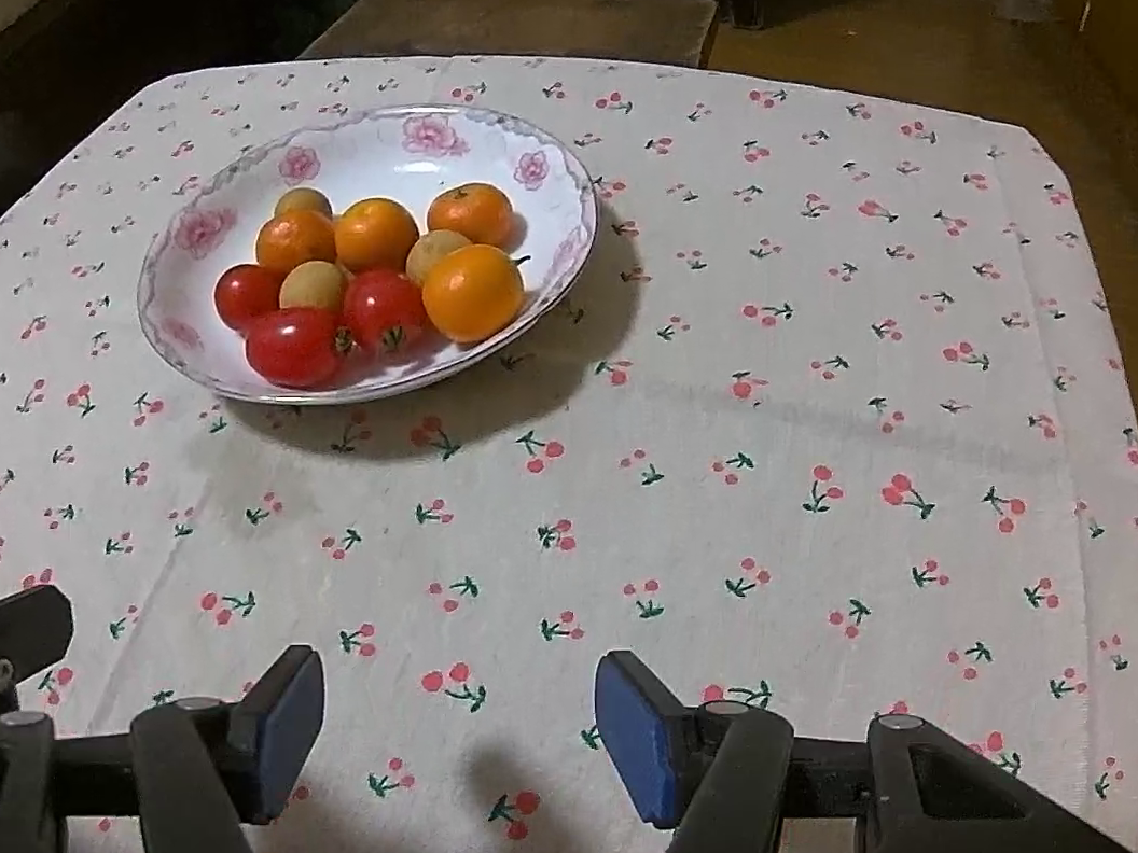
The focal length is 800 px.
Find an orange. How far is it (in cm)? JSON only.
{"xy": [374, 235], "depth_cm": 29.4}
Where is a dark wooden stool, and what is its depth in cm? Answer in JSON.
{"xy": [398, 21], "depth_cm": 52.1}
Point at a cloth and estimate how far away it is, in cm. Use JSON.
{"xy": [817, 448], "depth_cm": 24.9}
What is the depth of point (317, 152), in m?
0.357
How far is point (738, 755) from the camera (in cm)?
8.2
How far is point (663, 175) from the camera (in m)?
0.346
